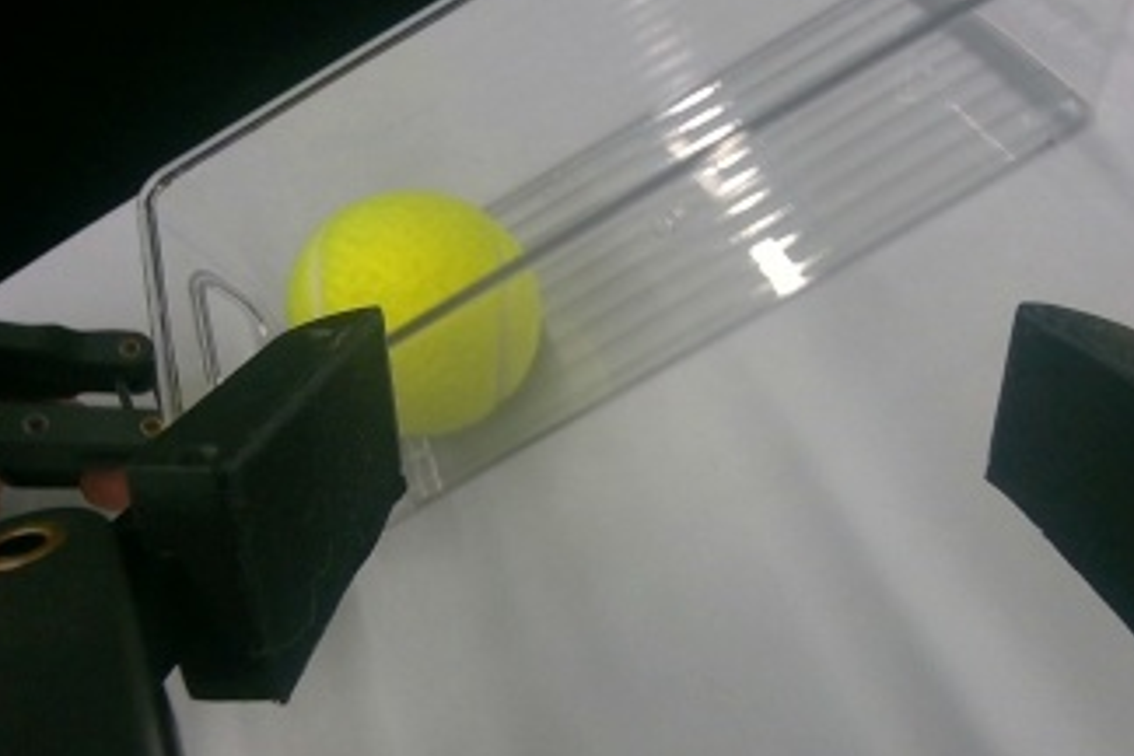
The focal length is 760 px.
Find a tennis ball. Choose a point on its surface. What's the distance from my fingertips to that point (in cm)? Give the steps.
Where the fingertips would meet: pixel (703, 407), depth ~ 11.2 cm
Tennis ball: pixel (404, 250), depth ~ 18.7 cm
Ahead = object depth - fingertip depth = 18.7 - 11.2 = 7.5 cm
Right of the fingertips ~ -6.7 cm
Down from the fingertips ~ -3.4 cm
Total distance = sqrt(ahead**2 + right**2 + down**2) = sqrt(7.5**2 + (-6.7)**2 + (-3.4)**2) = 10.6 cm
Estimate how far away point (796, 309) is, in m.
0.226
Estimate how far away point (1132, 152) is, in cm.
21.8
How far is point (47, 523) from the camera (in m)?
0.067
